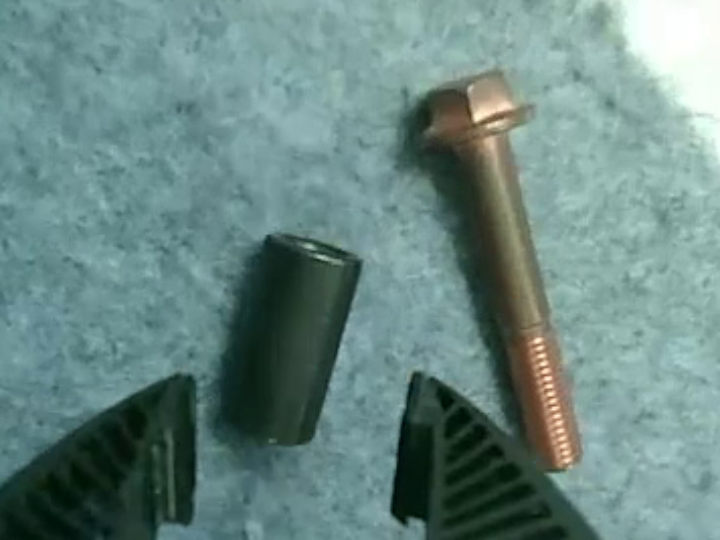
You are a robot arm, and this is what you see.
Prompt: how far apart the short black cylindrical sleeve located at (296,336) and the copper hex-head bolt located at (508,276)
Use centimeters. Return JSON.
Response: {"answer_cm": 4.0}

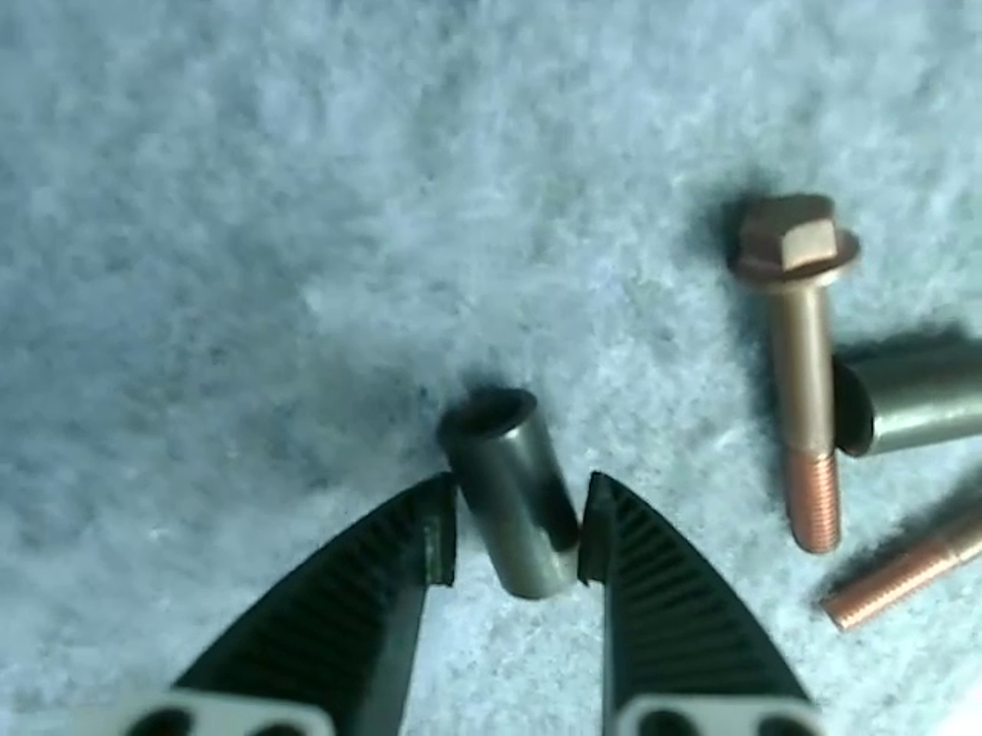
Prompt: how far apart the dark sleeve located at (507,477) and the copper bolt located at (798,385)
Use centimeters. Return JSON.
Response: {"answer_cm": 5.7}

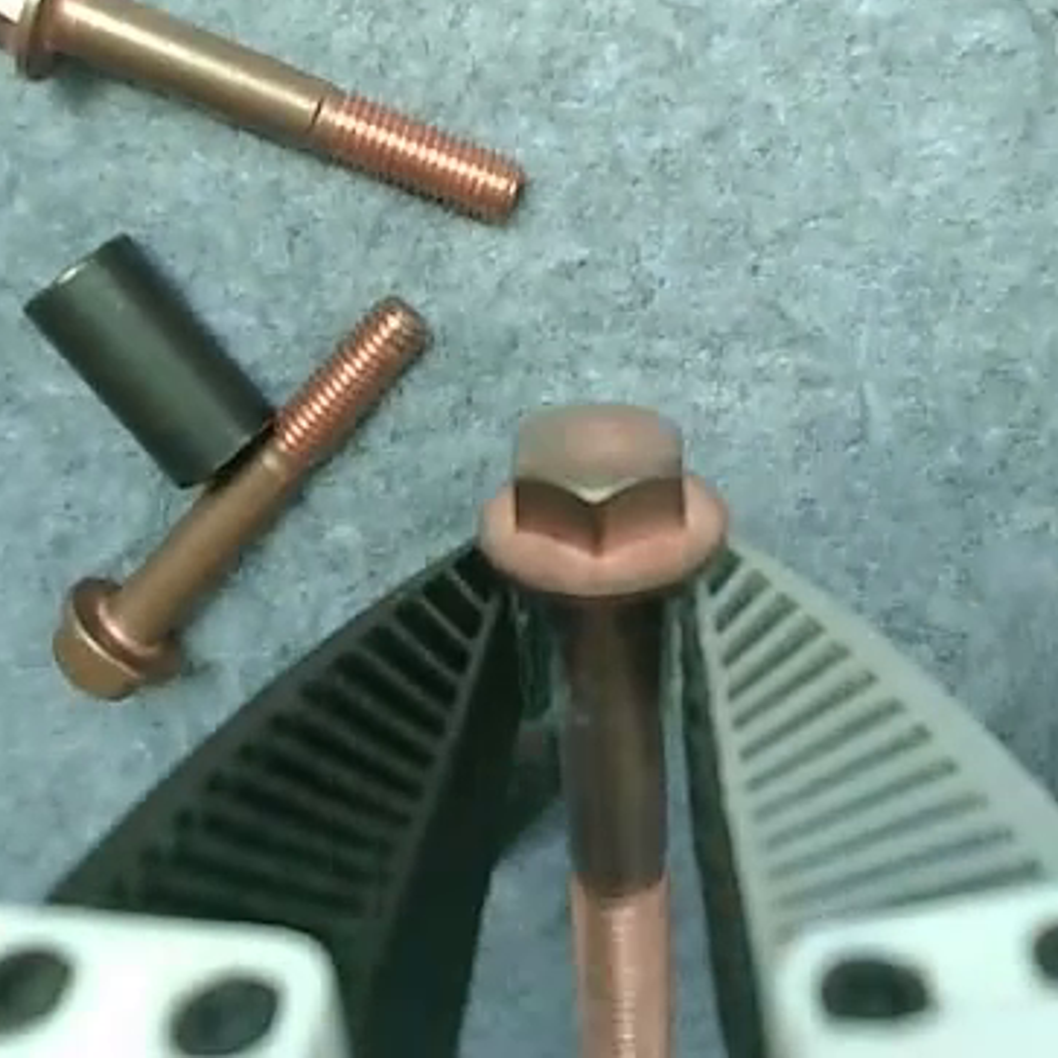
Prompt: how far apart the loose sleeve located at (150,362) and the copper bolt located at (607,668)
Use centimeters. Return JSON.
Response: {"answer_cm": 9.9}

